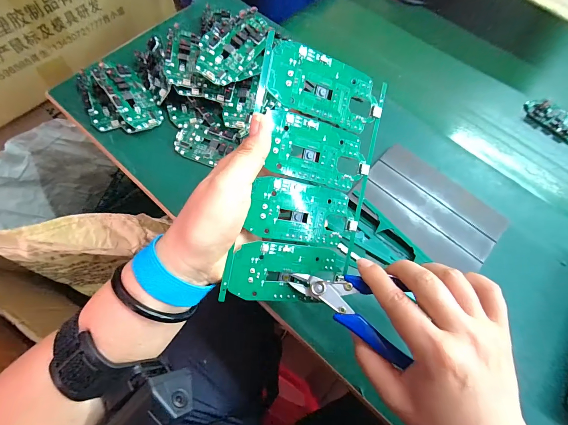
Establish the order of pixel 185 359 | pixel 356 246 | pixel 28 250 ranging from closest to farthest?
pixel 356 246
pixel 185 359
pixel 28 250

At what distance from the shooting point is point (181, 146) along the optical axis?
0.346m

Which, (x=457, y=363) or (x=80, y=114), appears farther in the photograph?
(x=80, y=114)

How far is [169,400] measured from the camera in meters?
0.191

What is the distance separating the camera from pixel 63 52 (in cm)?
48.7

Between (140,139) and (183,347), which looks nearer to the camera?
(140,139)

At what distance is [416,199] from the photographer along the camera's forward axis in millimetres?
325

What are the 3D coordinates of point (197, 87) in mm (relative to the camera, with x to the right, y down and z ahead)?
(-101, -145, 346)

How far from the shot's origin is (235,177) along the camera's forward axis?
0.603 ft

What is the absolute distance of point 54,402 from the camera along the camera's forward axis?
19.6cm

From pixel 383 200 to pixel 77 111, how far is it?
37.5 centimetres

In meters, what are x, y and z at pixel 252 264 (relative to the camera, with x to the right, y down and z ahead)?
(-0.023, 0.039, 0.220)

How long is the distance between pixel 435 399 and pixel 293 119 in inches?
7.94

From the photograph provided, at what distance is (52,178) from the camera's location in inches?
23.65

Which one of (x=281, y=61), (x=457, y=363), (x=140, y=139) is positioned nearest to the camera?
(x=457, y=363)

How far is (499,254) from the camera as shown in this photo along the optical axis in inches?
13.01

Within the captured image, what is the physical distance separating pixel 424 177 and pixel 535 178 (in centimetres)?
15.0

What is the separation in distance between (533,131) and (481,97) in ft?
0.258

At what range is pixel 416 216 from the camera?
1.051ft

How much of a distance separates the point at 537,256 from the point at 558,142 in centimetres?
17.7

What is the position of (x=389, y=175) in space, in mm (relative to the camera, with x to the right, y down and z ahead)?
(120, -42, 338)

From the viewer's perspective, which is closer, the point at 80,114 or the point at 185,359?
the point at 80,114

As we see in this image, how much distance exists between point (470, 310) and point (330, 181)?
13.1cm
